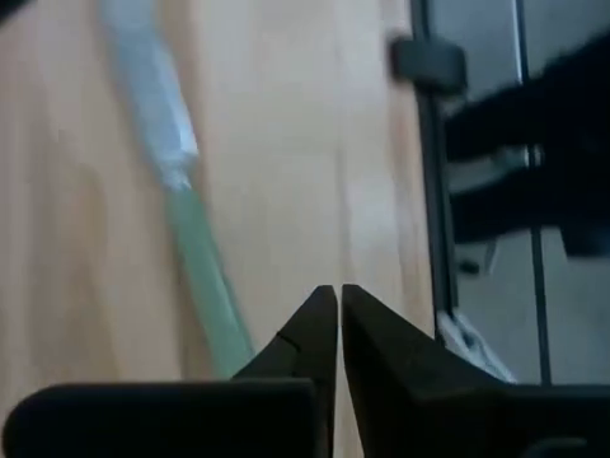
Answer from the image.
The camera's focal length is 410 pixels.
Question: The spot at pixel (x=62, y=101) to the spot at pixel (x=320, y=234), how far? (in millimeters)
Answer: 123 millimeters

Question: Give the depth of the spot at pixel (x=5, y=166) relative to the camera. (in millimeters)
Answer: 143 millimeters

Question: Please tell me the depth of the spot at pixel (x=62, y=101) as seen from the camera. (in millimeters)
Answer: 153 millimeters

Question: how far between the spot at pixel (x=375, y=356) and the spot at pixel (x=5, y=166)
(in millimeters)
Answer: 143 millimeters

Question: please estimate depth for the spot at pixel (x=375, y=356)
(in millimeters)
Answer: 72 millimeters

Question: Checking: how far is the spot at pixel (x=320, y=234) from my camera right now? (in millimeters)
Answer: 208 millimeters

